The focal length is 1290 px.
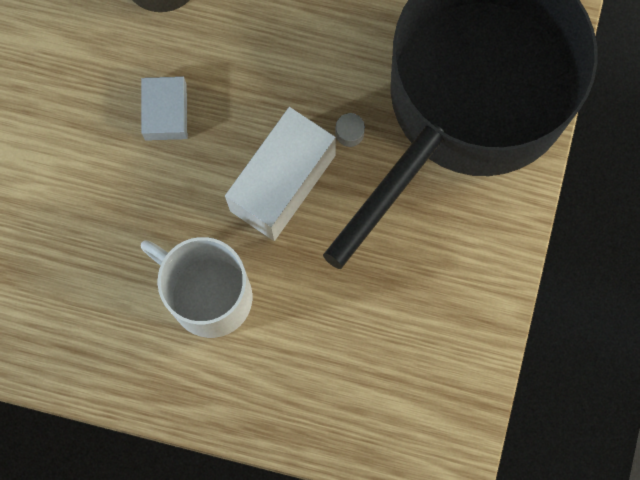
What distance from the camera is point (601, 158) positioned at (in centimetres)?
208.5

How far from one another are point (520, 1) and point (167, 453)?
96.9 centimetres

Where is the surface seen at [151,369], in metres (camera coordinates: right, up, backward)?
(-0.172, -0.132, -1.322)

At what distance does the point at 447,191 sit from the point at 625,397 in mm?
795

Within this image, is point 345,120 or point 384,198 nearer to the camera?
point 384,198

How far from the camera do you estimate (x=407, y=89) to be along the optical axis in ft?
4.507

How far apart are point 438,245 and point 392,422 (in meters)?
0.189

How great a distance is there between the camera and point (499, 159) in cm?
128.4

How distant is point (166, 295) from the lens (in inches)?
49.92

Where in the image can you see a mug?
(203, 285)

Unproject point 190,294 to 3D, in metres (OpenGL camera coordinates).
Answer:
(-0.133, -0.056, -1.333)

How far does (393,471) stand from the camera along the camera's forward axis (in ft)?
4.266

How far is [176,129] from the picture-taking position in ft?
4.401

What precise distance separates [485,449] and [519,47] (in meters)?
0.426

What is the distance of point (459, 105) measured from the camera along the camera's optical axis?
4.494 ft

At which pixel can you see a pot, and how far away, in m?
(479, 91), 1.373 m

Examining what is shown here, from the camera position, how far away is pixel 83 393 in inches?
51.88

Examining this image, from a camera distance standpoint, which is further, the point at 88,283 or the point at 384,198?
the point at 88,283
